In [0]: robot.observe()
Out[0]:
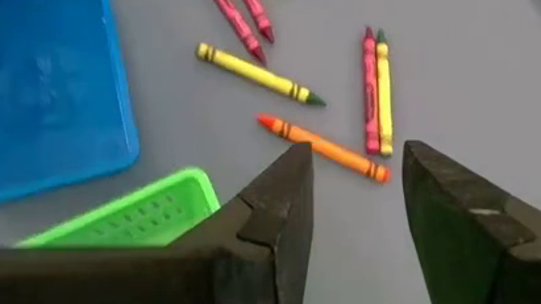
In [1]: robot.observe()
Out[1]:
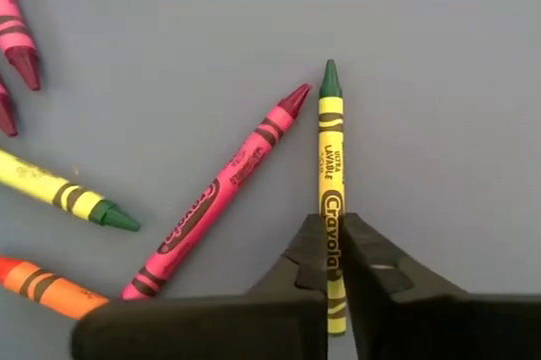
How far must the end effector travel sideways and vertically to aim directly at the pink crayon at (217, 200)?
37 millimeters left, then 13 millimeters up
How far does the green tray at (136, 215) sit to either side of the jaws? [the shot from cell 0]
101 millimeters left
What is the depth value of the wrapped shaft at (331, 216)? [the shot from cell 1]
around 105 millimeters
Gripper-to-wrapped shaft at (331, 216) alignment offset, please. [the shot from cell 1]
1 millimeter left, then 8 millimeters up
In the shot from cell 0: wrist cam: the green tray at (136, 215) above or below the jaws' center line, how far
74 millimeters down
